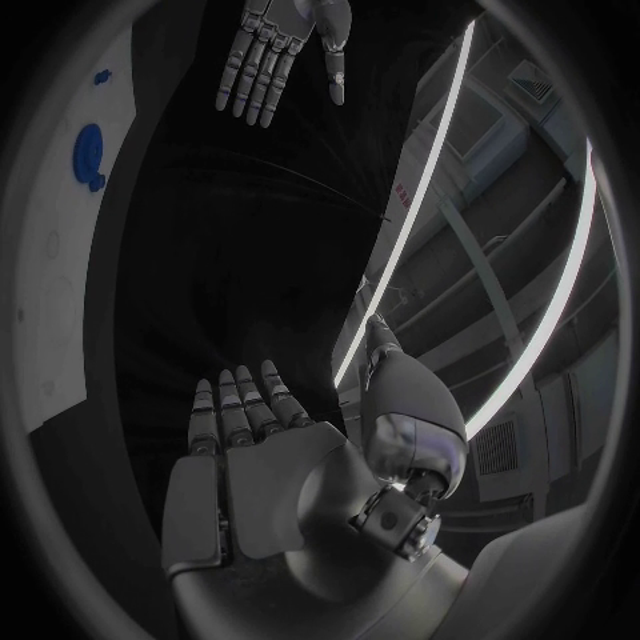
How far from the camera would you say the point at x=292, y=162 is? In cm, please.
57 centimetres.
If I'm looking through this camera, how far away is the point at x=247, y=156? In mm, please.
461 millimetres.
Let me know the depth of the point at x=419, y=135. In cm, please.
184 centimetres.
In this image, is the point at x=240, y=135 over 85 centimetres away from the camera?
No.
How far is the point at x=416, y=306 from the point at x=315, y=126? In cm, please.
251 centimetres.
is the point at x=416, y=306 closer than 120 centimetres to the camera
No.
